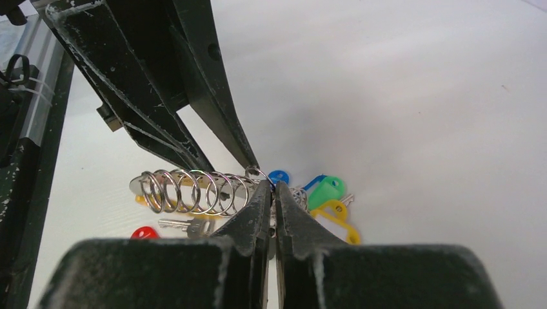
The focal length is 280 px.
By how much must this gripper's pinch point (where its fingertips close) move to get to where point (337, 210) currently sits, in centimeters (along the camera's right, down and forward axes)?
(5.7, 3.3, 10.0)

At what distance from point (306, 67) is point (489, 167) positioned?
24.1cm

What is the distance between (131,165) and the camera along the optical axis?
0.30 metres

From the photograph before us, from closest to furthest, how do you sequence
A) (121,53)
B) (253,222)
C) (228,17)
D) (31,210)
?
(253,222), (121,53), (31,210), (228,17)

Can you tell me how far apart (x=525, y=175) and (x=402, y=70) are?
0.590 ft

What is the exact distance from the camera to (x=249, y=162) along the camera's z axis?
0.18 metres

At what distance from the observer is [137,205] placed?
274 mm

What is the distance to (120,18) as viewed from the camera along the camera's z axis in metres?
0.14

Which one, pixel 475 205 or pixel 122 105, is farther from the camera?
pixel 475 205

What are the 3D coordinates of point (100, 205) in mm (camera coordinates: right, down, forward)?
(-177, 51, 277)

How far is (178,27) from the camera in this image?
0.14 m

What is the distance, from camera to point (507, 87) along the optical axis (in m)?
0.33

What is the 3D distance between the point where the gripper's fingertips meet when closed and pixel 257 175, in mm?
31

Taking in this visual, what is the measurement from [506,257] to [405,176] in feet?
0.32

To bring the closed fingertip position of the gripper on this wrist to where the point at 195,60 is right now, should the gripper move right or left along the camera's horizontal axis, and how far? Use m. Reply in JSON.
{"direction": "left", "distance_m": 0.042}

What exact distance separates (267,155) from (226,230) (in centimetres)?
21.4

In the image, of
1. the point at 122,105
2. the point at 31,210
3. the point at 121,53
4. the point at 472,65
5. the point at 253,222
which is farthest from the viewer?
the point at 472,65

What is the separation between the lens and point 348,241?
0.763 ft

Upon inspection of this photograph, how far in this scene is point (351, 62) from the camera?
0.38 meters

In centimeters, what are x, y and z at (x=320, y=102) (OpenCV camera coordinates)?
(5.4, -6.5, 34.0)

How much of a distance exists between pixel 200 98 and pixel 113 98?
48 millimetres

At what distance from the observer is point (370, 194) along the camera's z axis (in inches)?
10.27

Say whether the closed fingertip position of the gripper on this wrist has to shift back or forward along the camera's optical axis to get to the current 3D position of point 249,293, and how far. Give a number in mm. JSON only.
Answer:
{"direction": "back", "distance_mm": 97}

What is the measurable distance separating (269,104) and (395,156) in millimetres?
157

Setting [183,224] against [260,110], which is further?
[260,110]

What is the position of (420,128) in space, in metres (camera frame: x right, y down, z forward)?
(0.158, -0.029, 0.303)

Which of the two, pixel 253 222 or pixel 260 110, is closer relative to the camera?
pixel 253 222
